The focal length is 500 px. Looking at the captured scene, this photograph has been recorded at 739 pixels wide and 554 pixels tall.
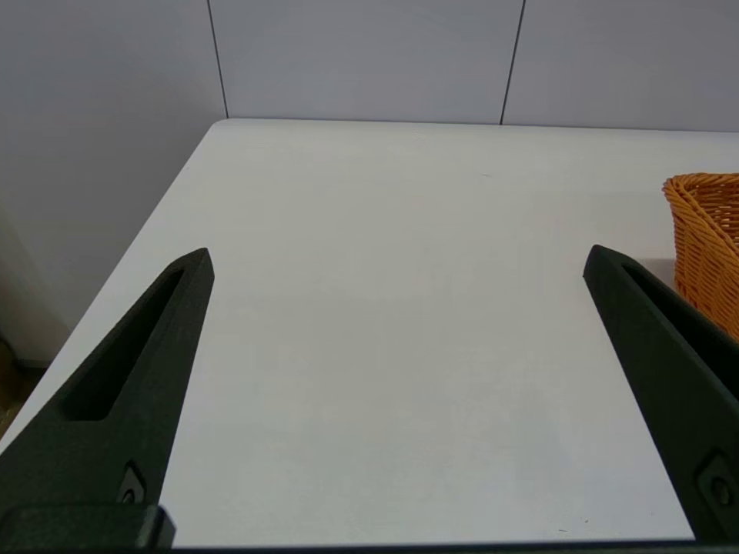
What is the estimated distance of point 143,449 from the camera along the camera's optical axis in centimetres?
7.8

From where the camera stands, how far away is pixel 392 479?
30.0 centimetres

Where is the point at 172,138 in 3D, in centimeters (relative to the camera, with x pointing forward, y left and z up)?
(74.0, 29.4, 20.6)

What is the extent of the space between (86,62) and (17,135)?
18.1cm

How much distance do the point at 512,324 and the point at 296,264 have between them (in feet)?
0.65

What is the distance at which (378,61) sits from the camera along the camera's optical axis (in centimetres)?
66.3

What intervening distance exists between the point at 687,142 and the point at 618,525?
0.62 meters

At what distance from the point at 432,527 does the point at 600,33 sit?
0.64 m

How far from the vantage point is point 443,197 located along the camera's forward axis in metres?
0.56

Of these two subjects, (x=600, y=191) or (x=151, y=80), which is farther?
(x=151, y=80)

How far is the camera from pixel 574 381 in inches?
14.42

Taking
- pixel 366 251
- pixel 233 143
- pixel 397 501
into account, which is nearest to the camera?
pixel 397 501

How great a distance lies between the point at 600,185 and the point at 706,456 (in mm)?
581

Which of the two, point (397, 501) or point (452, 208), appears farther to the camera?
point (452, 208)

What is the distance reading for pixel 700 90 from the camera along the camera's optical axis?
69.3 centimetres

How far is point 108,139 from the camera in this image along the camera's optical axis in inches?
29.20

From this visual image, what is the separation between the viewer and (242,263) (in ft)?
1.49

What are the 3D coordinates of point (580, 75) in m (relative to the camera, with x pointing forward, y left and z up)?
(0.678, -0.288, 0.276)

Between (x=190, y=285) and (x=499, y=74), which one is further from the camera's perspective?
(x=499, y=74)

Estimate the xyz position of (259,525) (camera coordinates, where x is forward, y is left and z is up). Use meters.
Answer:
(0.275, 0.062, -0.140)

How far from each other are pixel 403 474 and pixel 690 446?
0.24 meters

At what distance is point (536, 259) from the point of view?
479 mm

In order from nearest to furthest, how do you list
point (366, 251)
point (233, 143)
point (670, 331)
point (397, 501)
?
point (670, 331) < point (397, 501) < point (366, 251) < point (233, 143)
